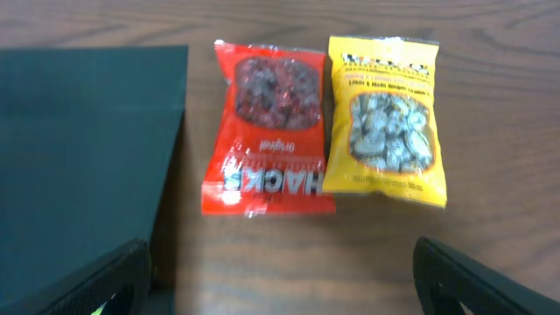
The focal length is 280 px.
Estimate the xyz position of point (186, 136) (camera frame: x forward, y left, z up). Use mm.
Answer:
(274, 87, 19)

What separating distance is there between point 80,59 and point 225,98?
159 millimetres

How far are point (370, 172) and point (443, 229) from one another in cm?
9.0

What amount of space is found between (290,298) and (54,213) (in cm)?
18.5

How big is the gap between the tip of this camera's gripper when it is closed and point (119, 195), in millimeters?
156

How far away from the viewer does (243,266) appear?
0.238 m

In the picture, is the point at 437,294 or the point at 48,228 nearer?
the point at 437,294

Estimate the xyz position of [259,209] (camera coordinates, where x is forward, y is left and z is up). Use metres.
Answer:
(0.244, 0.015, -0.046)

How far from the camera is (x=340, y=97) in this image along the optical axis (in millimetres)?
271

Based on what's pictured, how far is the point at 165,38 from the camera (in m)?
0.310

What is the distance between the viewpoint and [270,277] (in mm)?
236

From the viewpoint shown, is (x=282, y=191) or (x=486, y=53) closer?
(x=282, y=191)

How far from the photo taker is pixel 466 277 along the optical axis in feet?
0.222

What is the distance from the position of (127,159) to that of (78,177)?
36 mm

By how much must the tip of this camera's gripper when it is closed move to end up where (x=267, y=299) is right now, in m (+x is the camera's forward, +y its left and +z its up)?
(0.136, 0.008, -0.082)

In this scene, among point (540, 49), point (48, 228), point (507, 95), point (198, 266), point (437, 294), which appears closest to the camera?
point (437, 294)

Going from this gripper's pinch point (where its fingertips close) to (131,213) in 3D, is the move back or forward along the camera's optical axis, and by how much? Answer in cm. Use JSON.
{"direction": "forward", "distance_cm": 9.6}

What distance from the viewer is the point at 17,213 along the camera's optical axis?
0.196 m

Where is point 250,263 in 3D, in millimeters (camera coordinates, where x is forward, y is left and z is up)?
(239, 23, -91)

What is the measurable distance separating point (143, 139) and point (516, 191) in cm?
35.4

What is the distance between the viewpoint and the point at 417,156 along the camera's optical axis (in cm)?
24.8

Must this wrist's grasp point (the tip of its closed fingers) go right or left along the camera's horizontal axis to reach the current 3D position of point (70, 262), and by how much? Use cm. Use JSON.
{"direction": "left", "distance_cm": 12.4}

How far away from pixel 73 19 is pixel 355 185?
0.350m

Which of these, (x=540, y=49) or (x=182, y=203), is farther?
(x=540, y=49)

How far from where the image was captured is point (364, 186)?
24.4cm

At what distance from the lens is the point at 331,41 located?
0.303 metres

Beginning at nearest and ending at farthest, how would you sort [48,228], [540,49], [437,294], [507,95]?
1. [437,294]
2. [48,228]
3. [507,95]
4. [540,49]
